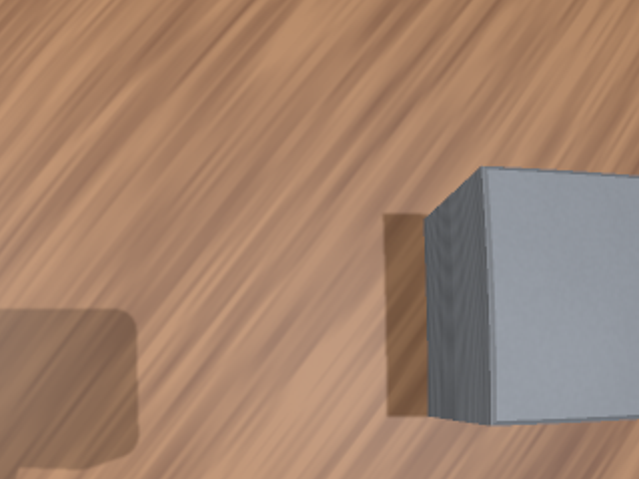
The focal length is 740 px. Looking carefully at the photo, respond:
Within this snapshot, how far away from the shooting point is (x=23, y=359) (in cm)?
11.8

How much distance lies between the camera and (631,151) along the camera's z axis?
0.451 ft

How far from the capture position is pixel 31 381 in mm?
117

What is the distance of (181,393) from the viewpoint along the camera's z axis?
0.120 meters

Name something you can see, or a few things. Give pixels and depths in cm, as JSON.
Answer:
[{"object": "block", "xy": [563, 299], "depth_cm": 9.4}]

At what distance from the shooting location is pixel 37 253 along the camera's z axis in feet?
0.399

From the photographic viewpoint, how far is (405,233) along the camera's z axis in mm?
129
